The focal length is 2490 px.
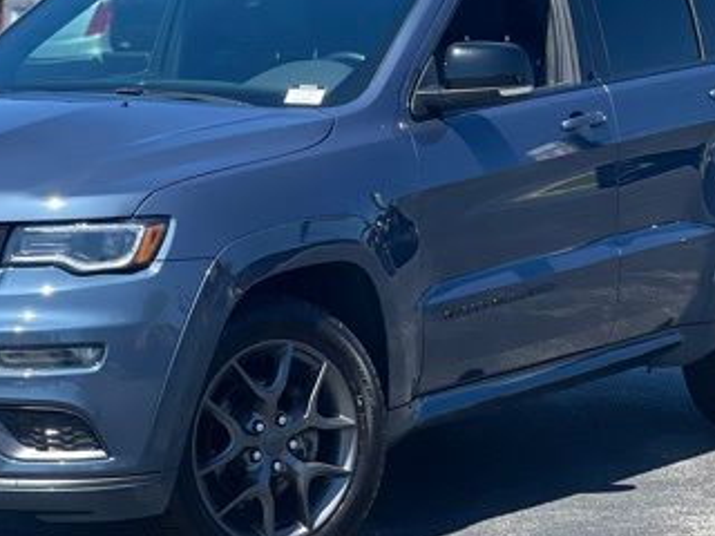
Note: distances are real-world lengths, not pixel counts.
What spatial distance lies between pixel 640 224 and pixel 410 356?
1285mm

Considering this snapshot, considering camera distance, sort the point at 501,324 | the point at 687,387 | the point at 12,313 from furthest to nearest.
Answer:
the point at 687,387 → the point at 501,324 → the point at 12,313

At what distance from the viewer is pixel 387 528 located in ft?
24.1

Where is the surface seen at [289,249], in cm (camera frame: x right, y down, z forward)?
(-18, -5, 641)

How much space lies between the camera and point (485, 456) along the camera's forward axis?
27.6ft

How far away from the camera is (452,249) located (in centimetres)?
703

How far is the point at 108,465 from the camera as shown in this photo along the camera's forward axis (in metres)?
6.08

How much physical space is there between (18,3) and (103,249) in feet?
61.1

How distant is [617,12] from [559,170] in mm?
855

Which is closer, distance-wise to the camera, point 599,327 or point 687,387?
point 599,327

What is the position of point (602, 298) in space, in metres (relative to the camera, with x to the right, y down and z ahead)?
(0.75, 0.09, 7.70)

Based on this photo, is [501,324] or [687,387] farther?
[687,387]

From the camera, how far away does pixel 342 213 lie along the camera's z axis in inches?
260

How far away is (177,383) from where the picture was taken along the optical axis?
6.13m

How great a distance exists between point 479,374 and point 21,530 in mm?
1407

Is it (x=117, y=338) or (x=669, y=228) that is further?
(x=669, y=228)

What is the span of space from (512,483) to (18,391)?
94.8 inches

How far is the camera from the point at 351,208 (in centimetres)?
664

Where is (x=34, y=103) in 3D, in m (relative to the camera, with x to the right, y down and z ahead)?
(-0.91, -0.46, 6.98)

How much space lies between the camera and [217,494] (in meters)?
6.49

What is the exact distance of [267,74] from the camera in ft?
23.5

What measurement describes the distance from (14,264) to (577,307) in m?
2.17

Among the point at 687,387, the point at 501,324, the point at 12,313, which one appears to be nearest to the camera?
the point at 12,313
